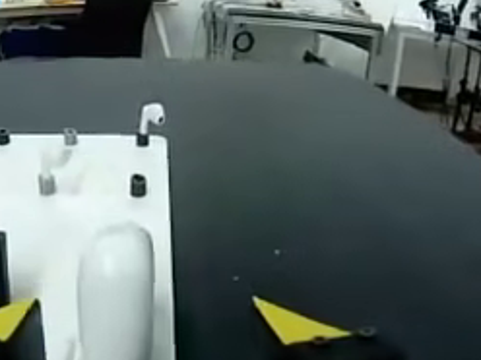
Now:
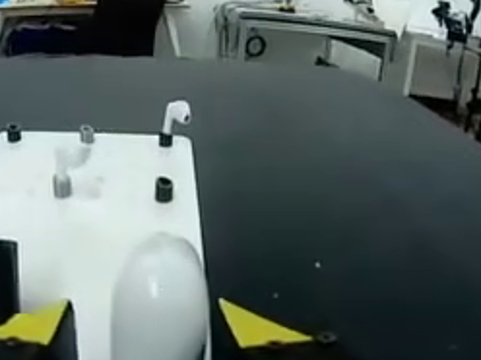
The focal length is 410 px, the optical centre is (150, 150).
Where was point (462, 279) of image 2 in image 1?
[417, 265]
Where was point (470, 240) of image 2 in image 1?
[429, 229]
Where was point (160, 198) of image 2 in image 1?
[134, 193]
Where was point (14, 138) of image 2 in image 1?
[3, 141]
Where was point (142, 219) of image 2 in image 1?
[118, 212]
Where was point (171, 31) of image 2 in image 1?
[159, 29]
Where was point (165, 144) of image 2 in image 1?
[142, 143]
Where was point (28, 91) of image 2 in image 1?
[16, 97]
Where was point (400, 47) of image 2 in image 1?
[387, 40]
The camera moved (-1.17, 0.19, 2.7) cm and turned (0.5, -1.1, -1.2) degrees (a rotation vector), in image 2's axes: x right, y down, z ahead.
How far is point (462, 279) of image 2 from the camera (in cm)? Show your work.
Same point in image 1: (417, 265)
Lens distortion: too large to triangulate
Estimated depth ≈ 17.2 cm
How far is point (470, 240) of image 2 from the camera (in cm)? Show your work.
Same point in image 1: (429, 229)
Lens distortion: too large to triangulate
Estimated depth ≈ 20.4 cm
